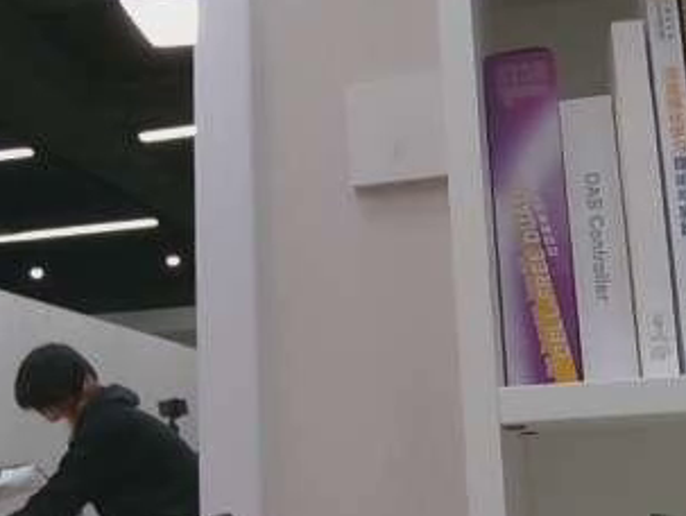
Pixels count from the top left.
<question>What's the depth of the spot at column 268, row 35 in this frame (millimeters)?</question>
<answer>787 millimeters</answer>
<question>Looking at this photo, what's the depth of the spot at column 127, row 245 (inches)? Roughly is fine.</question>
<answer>269 inches</answer>
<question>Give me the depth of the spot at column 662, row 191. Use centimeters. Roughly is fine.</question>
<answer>49 centimeters</answer>
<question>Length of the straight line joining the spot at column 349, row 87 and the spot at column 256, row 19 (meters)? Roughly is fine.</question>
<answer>0.11 meters</answer>
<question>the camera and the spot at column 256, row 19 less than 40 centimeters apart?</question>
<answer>nope</answer>
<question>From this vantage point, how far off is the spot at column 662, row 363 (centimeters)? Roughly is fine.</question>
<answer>47 centimeters</answer>
